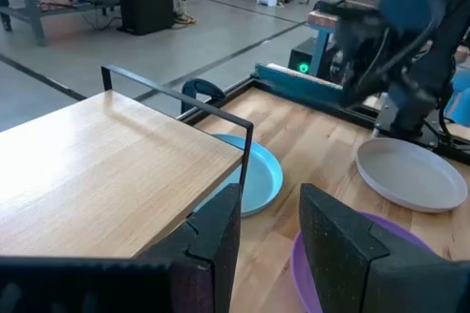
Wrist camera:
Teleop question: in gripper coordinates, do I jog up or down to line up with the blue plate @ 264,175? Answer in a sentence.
Move down.
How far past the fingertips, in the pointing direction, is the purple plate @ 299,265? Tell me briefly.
0.196 meters or so.
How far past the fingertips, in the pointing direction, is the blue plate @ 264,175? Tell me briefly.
0.365 meters or so.
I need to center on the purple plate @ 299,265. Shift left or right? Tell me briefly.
Hmm, right.
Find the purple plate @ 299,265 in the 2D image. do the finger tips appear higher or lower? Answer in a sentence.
In the 2D image, the finger tips appear higher than the purple plate @ 299,265.
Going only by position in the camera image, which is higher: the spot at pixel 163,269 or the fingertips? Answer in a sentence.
The fingertips are higher in the camera image.
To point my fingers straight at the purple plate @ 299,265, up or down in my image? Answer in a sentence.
I'd say down.
